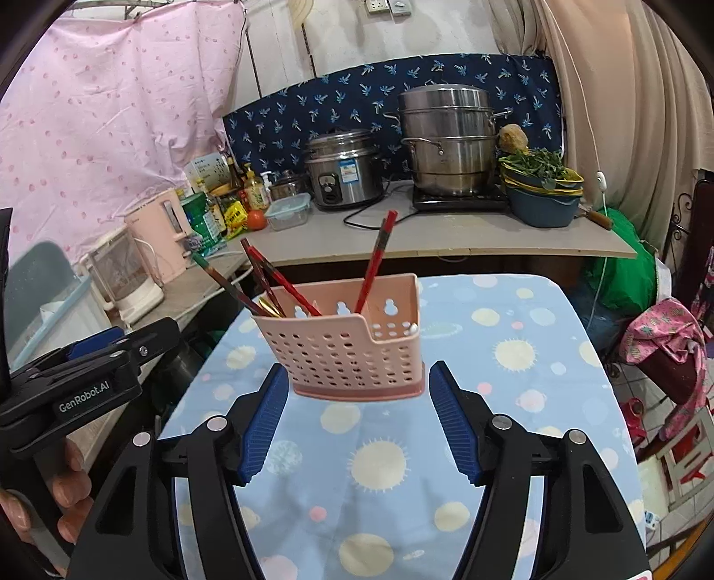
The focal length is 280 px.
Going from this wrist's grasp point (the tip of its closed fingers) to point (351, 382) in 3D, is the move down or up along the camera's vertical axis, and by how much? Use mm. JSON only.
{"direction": "down", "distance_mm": 64}

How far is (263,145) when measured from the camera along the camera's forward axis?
106.0 centimetres

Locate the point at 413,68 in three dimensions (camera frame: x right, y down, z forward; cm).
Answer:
(20.3, -85.5, 74.1)

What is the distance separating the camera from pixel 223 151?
107.3 cm

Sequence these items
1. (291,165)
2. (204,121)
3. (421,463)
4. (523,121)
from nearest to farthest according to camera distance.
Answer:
(421,463) → (523,121) → (204,121) → (291,165)

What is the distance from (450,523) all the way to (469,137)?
0.769 metres

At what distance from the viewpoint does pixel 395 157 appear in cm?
101.5

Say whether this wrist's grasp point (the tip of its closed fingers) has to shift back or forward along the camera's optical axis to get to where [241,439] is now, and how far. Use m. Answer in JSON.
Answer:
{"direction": "back", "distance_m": 0.056}

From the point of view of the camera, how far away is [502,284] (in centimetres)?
48.1

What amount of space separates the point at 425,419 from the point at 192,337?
642mm

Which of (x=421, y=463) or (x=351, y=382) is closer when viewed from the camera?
(x=421, y=463)

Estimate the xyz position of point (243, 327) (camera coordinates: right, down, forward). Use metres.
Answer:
(-0.241, 0.057, 0.540)

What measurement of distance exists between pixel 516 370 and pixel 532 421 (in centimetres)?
8.1

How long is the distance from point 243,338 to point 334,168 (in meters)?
0.579

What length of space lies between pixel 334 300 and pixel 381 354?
3.57 inches

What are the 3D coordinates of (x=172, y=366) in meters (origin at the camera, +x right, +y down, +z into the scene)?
(-0.472, 0.169, 0.570)

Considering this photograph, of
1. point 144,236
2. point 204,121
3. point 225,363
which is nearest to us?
point 225,363

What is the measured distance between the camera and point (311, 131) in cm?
98.9

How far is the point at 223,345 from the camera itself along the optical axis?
50.1 cm

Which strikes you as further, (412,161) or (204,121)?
(204,121)

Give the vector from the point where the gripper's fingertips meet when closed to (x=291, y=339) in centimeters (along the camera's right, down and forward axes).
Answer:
(-7.7, 0.8, 17.2)

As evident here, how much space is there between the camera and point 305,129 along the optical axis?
98.7 cm

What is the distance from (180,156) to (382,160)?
0.852m

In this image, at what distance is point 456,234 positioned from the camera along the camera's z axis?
2.018ft

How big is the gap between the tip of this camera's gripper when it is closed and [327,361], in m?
0.188

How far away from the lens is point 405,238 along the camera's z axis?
633mm

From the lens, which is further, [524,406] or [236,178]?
[236,178]
